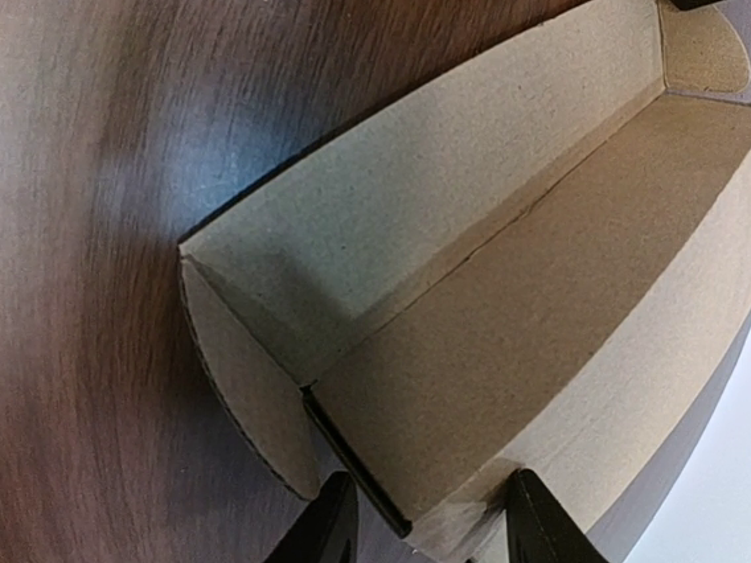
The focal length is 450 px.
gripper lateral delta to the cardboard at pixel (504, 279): Right: 19 millimeters.
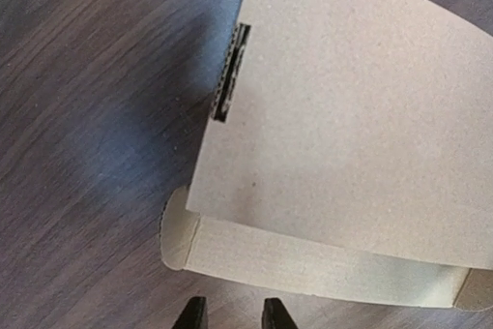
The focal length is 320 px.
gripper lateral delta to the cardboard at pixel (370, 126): Right: 39 millimeters.
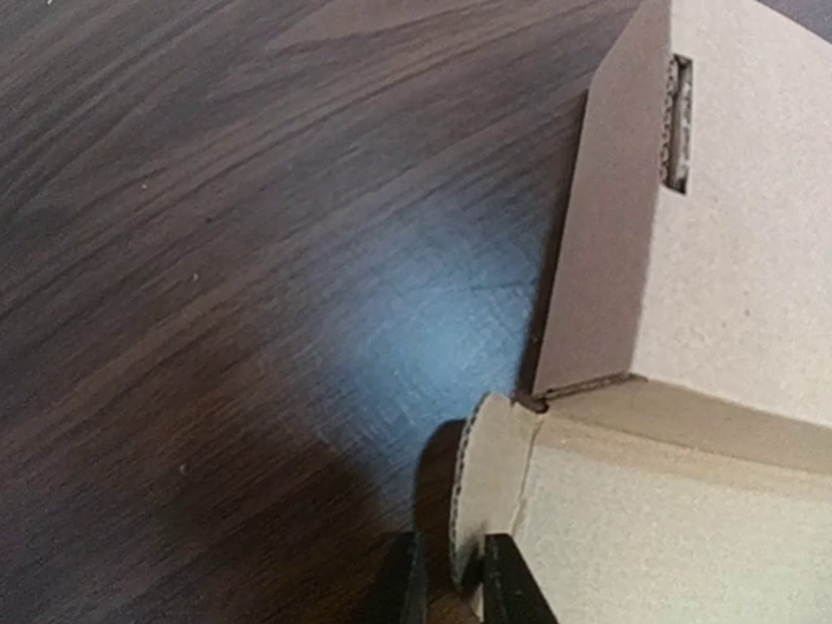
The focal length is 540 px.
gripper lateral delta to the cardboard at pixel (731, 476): Right: 69 millimeters.
